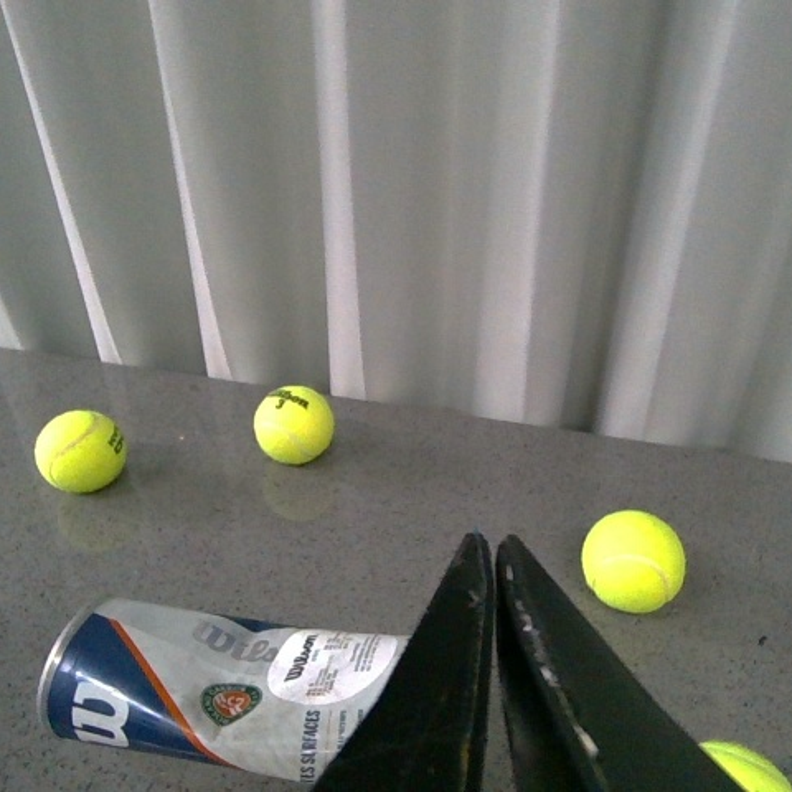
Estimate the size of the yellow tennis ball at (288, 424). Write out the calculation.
Physical size: about 6.8 cm
Edge pixels: (254, 424), (334, 424)
Size in pixels = 334 - 254 = 80 px
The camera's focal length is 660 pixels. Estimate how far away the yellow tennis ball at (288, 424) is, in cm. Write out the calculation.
Depth = focal length * physical size / size in pixels = 660 * 6.8 / 80 = 56.1 cm
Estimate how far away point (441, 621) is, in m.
0.078
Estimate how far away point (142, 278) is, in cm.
69.2
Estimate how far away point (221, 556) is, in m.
0.492
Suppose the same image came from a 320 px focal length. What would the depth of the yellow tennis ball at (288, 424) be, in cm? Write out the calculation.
Depth = focal length * physical size / size in pixels = 320 * 6.8 / 80 = 27.2 cm
